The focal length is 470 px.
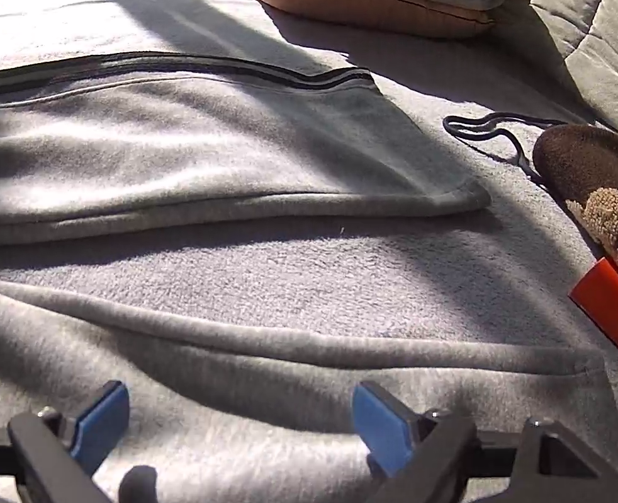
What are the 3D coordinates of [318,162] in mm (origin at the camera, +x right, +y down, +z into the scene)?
(7, -60, 312)

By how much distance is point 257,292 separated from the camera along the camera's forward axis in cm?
22.1

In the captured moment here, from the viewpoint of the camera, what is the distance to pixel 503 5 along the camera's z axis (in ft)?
2.20

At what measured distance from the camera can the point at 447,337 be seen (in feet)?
0.71

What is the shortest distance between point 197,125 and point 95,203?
12.1cm

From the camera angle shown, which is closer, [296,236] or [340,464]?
[340,464]

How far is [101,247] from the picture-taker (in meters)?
0.23

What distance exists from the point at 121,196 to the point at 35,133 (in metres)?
0.12

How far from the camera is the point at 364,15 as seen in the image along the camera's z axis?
2.153 ft

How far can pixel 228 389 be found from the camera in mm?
173

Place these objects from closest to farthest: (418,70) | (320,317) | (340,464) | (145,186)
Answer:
(340,464) < (320,317) < (145,186) < (418,70)

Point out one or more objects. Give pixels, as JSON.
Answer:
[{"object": "black cord", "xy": [472, 136]}]

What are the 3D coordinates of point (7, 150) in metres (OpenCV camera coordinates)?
(-0.203, -0.072, 0.267)

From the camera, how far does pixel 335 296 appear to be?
0.746 ft

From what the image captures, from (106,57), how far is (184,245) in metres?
0.24

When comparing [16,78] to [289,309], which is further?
[16,78]

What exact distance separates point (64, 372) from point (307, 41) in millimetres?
534

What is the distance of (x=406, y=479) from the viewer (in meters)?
0.07
